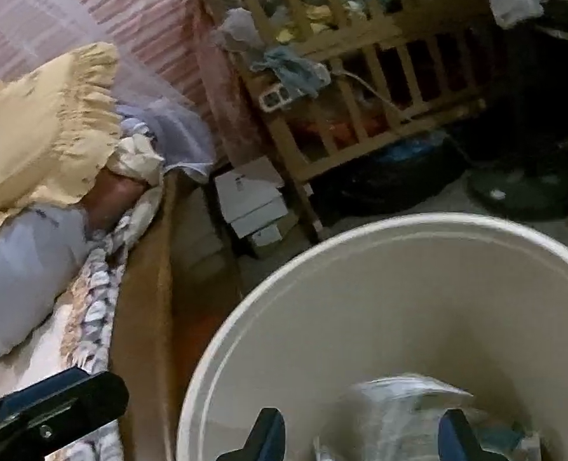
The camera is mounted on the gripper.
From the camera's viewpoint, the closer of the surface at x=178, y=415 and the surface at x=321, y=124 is the surface at x=178, y=415.
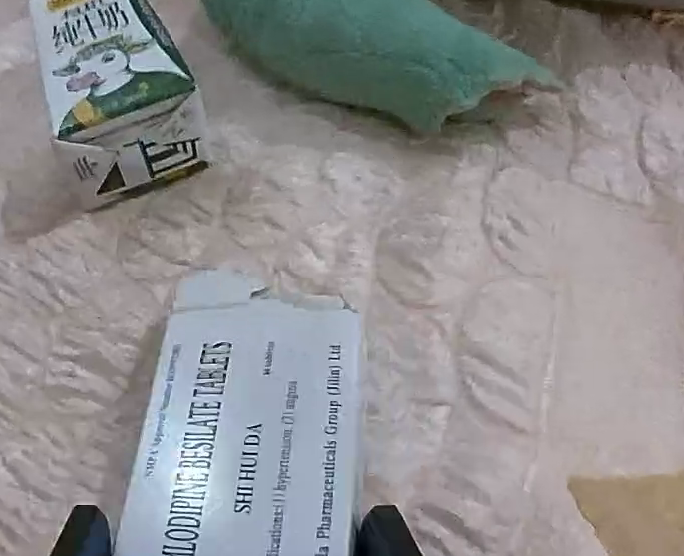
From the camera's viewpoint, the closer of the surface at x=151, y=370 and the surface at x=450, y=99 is the surface at x=151, y=370.
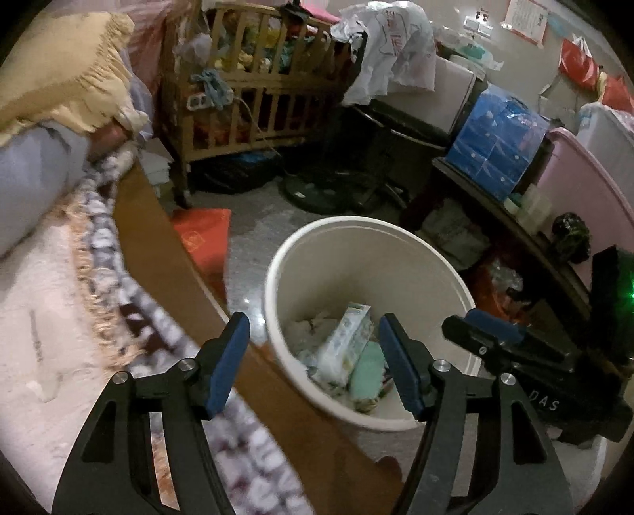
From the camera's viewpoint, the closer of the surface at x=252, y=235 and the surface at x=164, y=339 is the surface at x=164, y=339.
